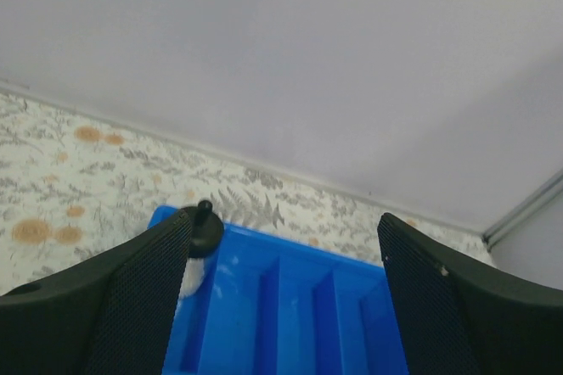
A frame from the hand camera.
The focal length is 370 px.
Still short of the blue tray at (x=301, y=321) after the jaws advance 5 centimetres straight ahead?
yep
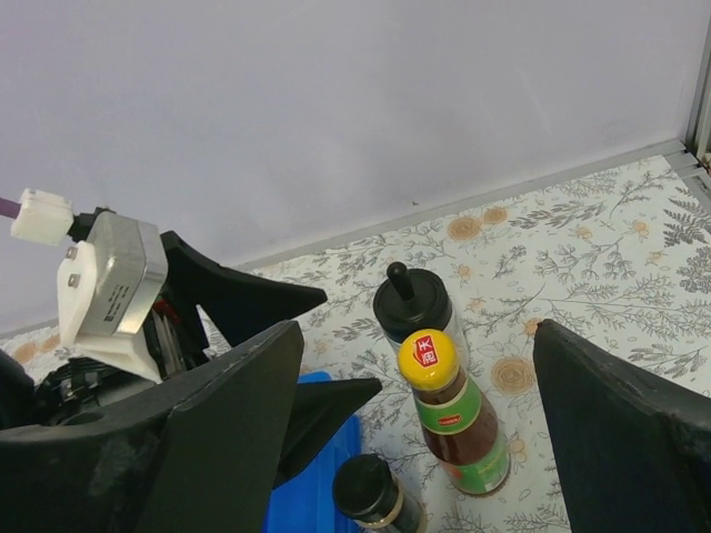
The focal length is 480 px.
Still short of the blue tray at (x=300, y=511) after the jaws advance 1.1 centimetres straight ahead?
yep
